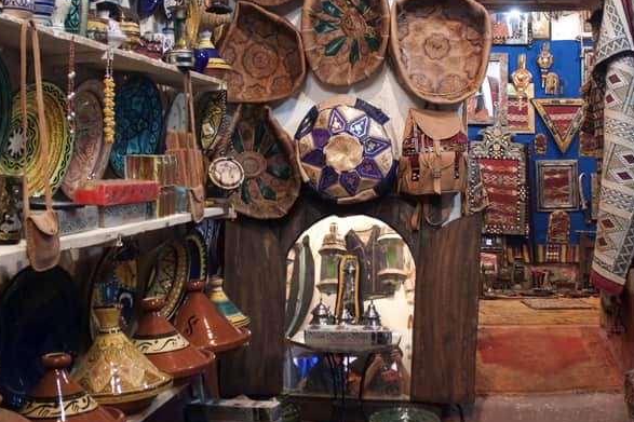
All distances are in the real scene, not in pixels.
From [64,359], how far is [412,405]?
209 cm

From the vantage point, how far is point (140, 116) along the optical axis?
123 inches

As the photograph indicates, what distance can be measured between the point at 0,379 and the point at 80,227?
1.49ft

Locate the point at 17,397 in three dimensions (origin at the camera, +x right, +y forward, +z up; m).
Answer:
(-0.77, 2.16, -0.48)

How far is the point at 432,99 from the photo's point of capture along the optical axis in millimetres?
3806

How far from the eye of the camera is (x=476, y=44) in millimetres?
3865

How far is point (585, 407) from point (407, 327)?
1.10m

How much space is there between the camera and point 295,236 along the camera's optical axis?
3930mm

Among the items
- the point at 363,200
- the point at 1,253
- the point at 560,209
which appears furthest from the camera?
the point at 560,209

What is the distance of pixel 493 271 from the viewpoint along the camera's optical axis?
7.24 metres

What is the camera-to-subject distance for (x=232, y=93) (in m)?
3.93

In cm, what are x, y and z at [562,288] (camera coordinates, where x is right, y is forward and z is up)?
(218, 712, -69)

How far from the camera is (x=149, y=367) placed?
2494 mm

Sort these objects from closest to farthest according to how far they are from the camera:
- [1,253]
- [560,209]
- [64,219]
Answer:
[1,253] → [64,219] → [560,209]

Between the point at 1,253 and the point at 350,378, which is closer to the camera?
the point at 1,253

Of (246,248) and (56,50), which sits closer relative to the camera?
(56,50)

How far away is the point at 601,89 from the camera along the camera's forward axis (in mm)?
4566

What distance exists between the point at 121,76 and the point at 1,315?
1050mm

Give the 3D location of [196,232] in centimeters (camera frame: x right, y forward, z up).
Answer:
(-50, 339, -9)

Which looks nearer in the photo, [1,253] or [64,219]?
[1,253]

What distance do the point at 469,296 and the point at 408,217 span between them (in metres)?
0.47

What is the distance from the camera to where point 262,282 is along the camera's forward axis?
3930 millimetres

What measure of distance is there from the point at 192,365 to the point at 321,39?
6.10ft
